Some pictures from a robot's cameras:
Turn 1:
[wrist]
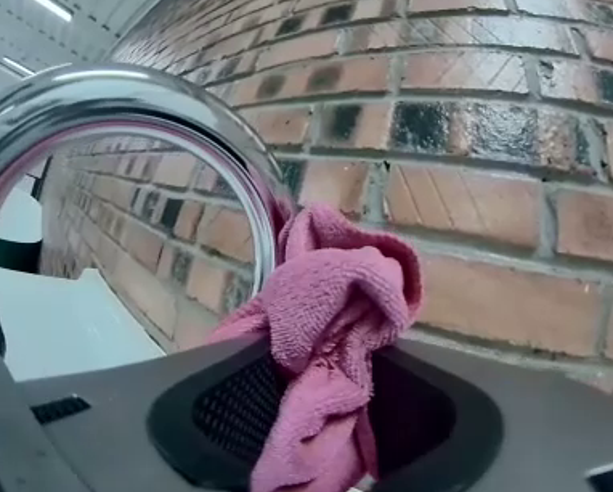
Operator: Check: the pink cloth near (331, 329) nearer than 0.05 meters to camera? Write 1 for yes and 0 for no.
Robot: 0
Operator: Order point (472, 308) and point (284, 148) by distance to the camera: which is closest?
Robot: point (472, 308)
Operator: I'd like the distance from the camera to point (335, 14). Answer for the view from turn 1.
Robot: 0.228 meters
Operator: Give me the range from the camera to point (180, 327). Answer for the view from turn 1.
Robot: 0.270 meters
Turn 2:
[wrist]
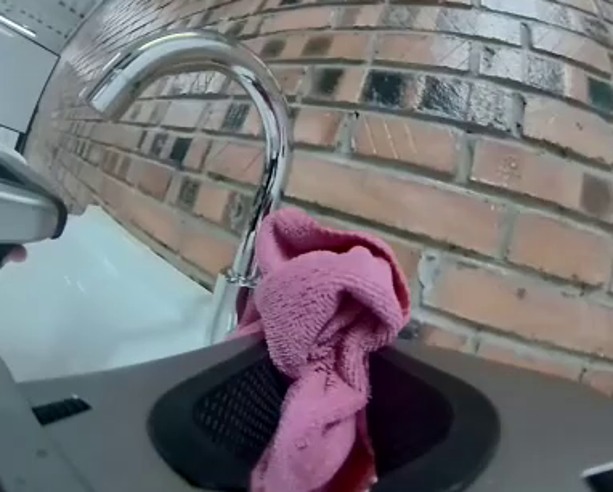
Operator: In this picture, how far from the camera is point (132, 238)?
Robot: 0.386 meters
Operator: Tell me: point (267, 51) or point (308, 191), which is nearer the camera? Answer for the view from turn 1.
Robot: point (308, 191)
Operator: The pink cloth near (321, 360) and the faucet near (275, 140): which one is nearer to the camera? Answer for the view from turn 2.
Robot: the pink cloth
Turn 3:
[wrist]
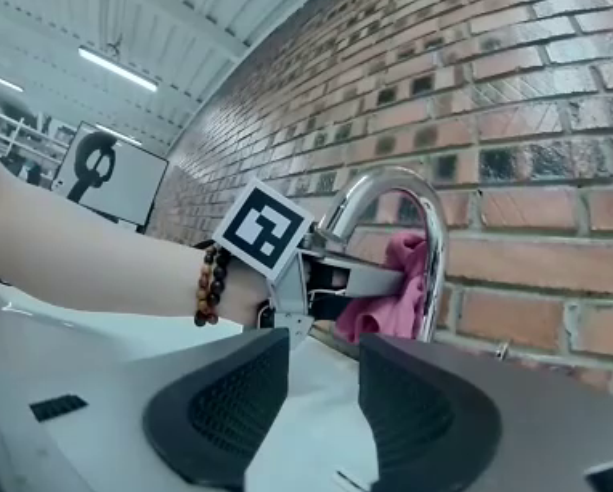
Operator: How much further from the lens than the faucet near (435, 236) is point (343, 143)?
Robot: 0.265 meters
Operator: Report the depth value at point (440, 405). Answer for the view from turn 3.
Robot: 0.061 meters
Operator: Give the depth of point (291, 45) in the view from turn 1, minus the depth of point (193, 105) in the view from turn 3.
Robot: -3.028 meters
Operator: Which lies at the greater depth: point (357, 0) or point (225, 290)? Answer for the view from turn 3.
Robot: point (357, 0)
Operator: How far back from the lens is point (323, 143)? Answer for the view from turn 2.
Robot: 0.252 meters
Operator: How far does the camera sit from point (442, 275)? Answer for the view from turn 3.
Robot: 0.210 meters
